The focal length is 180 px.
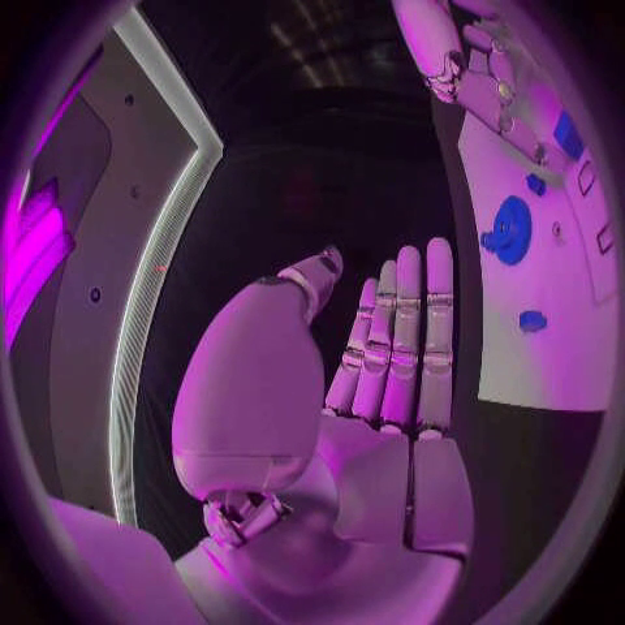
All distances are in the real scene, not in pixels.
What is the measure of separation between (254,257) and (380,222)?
597 millimetres

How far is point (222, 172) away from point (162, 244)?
2.316 feet

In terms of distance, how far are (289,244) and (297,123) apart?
1.007 metres

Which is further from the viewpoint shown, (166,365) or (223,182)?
(223,182)

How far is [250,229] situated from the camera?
2.918 feet

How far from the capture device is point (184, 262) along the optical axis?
40.16 inches

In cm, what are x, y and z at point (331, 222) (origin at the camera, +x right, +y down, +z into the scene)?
(6.9, -32.2, 74.6)

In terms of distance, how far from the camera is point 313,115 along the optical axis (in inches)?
41.89

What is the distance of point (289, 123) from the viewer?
1.133 metres

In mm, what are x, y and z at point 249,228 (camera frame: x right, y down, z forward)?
(-367, -372, 897)

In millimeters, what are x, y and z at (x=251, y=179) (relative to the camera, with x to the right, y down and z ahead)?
(-438, -734, 1039)

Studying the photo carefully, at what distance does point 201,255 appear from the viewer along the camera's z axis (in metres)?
0.972

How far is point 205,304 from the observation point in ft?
2.778

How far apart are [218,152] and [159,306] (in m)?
1.312

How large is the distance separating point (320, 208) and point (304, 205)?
0.324ft

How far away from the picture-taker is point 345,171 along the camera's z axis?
2.633ft

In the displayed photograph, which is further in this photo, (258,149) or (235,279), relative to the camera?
(258,149)

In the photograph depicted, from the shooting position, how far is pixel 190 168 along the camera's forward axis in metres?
1.153

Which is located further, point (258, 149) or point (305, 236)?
point (258, 149)

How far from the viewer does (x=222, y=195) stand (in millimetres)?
1103

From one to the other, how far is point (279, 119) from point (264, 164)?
1.817ft
